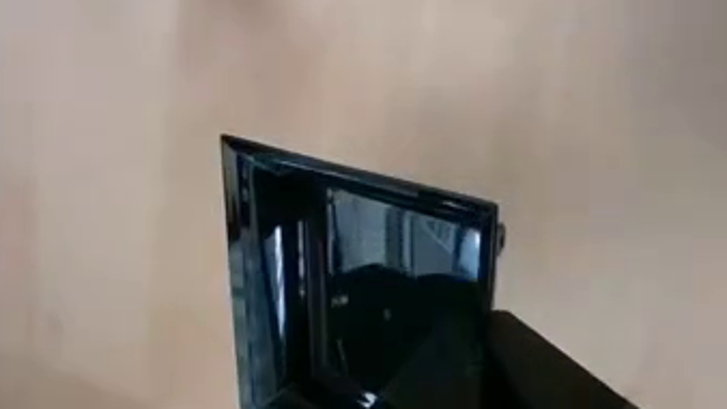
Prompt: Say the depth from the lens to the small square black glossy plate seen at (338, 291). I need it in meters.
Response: 0.123 m

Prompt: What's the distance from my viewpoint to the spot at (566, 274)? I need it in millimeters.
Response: 177 mm

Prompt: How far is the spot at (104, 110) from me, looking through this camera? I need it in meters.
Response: 0.208 m

